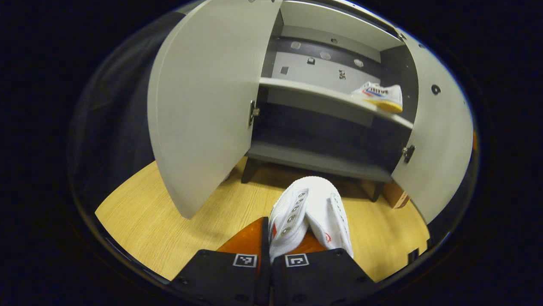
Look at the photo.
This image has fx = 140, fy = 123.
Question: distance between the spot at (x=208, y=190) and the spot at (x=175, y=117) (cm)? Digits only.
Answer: 13.6

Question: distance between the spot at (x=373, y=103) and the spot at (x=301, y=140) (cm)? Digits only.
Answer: 28.7

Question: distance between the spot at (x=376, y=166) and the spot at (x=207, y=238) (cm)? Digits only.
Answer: 52.9

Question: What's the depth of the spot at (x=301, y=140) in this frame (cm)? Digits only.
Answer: 47.9

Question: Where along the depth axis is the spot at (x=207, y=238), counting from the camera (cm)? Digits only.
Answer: 20.2

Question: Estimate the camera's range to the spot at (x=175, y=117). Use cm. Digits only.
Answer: 9.1

